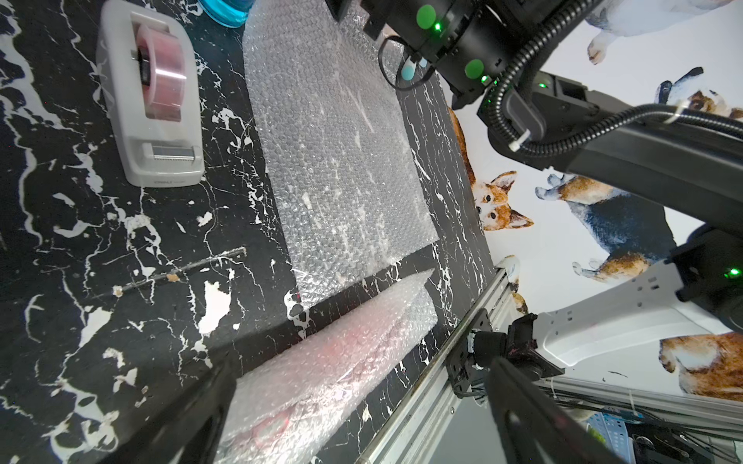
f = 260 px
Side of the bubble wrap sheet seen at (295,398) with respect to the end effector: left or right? Left, that's it.
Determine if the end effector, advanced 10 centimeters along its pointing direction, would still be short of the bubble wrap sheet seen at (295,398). No.
